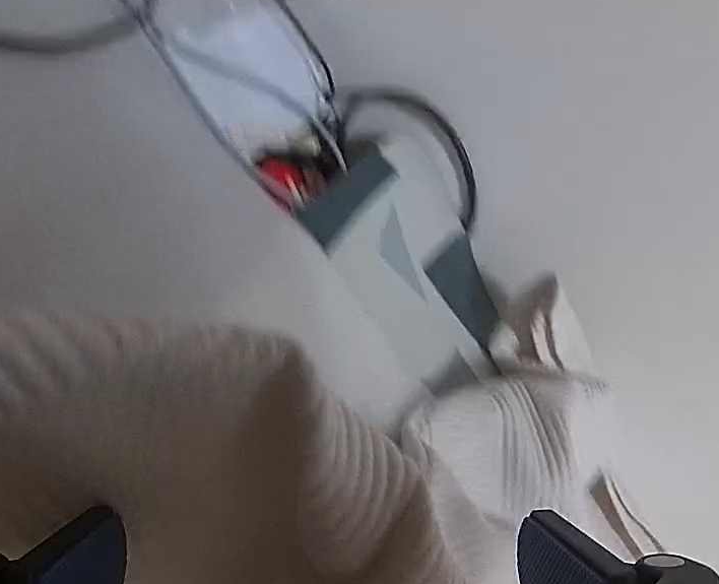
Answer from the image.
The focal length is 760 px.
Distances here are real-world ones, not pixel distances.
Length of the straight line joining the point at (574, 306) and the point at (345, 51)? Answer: 26.1cm
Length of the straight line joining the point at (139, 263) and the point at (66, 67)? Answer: 8.5cm
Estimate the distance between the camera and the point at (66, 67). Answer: 26.0cm
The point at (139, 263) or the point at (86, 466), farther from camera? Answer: the point at (139, 263)
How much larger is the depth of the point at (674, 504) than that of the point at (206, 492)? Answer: 48.9cm
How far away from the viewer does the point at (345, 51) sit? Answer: 54.4cm
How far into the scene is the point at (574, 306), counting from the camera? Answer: 58.4cm
